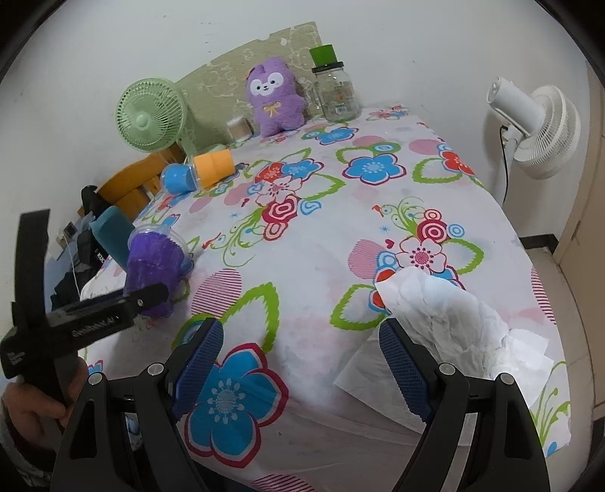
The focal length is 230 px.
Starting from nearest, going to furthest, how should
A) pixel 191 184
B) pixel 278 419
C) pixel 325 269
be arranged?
pixel 278 419
pixel 325 269
pixel 191 184

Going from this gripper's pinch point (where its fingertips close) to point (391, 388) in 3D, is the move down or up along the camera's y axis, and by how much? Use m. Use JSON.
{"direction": "down", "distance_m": 0.035}

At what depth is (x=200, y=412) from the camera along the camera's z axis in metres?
0.13

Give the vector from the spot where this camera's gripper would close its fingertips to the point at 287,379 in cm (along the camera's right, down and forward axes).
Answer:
(-1.0, 4.0, 0.4)

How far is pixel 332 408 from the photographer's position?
4.41 inches

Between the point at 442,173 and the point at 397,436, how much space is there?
0.26 metres

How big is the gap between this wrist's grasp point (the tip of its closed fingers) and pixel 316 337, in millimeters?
26

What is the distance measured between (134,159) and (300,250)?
932 millimetres

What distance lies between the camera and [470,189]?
190 mm

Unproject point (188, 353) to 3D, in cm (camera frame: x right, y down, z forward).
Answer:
(-4.6, 3.9, 8.2)

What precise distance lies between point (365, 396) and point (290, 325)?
7.3 cm

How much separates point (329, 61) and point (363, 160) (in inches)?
11.21

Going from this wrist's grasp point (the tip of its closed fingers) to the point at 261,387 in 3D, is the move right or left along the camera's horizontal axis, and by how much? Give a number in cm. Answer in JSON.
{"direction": "left", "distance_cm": 2.7}

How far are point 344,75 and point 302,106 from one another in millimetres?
145

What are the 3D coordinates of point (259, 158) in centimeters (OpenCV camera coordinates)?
(-8.4, -20.1, 43.3)

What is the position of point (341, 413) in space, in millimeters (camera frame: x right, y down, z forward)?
(23, 87, 108)

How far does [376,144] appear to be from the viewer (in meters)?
0.32

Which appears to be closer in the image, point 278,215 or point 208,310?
point 208,310

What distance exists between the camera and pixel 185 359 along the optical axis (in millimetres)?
77

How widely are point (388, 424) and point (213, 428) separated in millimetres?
112

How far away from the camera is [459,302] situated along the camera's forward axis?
0.12 m

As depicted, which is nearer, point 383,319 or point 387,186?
point 383,319

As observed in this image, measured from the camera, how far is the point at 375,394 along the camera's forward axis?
0.357 feet

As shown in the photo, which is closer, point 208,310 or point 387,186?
point 208,310

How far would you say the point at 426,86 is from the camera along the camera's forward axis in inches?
17.10

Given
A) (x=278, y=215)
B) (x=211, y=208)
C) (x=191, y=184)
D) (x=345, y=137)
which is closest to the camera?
(x=278, y=215)

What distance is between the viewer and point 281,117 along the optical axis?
49.0 cm
